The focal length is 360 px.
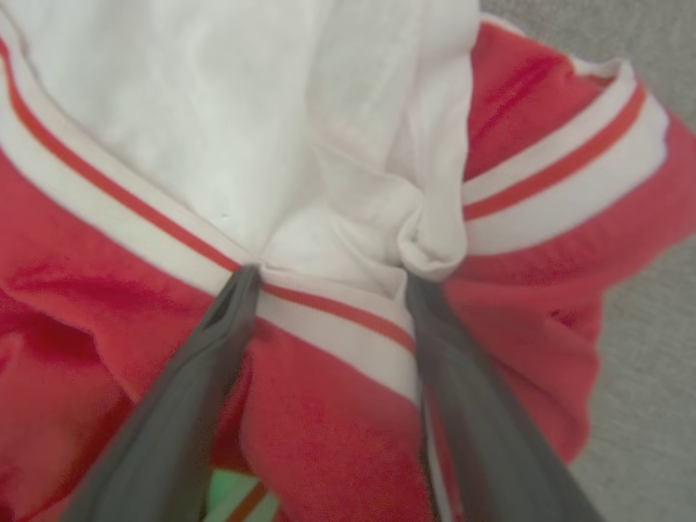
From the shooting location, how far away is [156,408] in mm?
63

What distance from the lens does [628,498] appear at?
11.3 cm

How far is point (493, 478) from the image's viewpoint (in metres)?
0.057

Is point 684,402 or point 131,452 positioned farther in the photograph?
point 684,402

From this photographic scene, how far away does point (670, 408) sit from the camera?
109mm

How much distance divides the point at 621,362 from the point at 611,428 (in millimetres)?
21

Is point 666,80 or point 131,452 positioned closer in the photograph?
point 131,452

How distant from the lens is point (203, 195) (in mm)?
102

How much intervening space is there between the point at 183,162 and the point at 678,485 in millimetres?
186

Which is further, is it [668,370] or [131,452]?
[668,370]

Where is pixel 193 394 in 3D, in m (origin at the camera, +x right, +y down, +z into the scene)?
(-0.029, 0.025, 0.067)

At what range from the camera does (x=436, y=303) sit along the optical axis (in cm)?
8.6

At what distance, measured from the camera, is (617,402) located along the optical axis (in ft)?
0.360

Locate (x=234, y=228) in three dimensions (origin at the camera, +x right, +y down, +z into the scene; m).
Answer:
(-0.034, -0.010, 0.104)

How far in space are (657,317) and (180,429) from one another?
0.133 m

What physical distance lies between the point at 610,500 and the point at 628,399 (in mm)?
35

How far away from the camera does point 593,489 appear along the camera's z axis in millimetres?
113

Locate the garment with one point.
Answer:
(101, 305)
